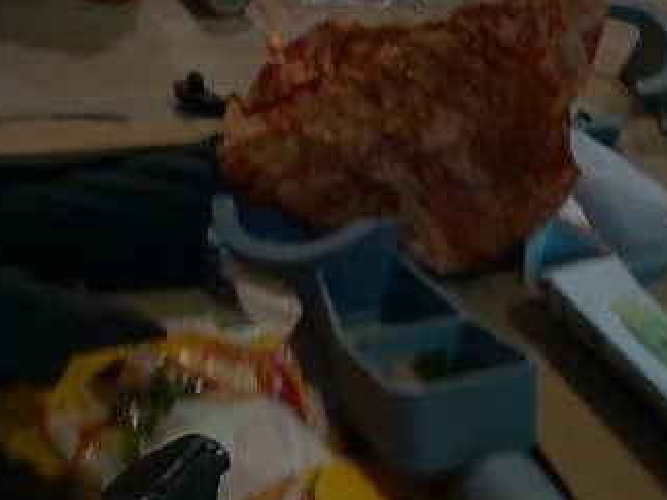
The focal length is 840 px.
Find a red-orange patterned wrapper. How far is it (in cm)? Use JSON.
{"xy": [423, 99], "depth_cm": 30.6}
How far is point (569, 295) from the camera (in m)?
0.282
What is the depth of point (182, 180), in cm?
29.8
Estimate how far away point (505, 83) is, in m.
0.304
